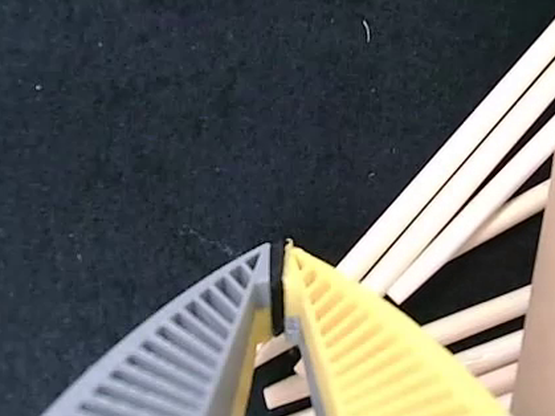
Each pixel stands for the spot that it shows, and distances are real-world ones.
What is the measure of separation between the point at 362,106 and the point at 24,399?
3.82 inches

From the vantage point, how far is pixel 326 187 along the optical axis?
0.447 feet

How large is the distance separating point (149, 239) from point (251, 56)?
47mm

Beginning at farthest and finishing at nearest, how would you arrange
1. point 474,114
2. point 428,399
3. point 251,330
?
point 474,114 > point 251,330 > point 428,399

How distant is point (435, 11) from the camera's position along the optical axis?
13.7cm

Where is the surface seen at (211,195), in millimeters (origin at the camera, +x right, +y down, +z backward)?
(-15, -3, -136)

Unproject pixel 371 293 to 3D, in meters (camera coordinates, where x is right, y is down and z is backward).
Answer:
(0.017, 0.015, -0.108)

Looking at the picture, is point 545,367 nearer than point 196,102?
Yes

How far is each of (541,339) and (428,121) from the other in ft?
0.188

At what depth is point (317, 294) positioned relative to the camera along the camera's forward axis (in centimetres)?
11.2

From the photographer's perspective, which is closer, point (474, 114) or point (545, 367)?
point (545, 367)

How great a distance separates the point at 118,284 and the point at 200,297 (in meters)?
0.032

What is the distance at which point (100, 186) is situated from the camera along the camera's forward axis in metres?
0.136

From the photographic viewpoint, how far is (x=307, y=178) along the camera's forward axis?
13.6 cm

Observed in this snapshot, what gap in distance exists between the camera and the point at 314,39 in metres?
0.136

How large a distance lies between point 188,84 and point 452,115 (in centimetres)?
6.1

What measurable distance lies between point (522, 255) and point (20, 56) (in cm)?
12.2

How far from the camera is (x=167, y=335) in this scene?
10.2 cm

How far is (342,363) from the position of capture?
0.314 feet

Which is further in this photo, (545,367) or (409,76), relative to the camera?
(409,76)

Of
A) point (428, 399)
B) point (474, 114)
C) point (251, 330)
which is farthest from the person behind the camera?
point (474, 114)

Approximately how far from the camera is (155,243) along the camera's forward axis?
0.136m

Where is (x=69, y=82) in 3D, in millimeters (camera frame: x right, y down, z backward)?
(-46, -28, -136)
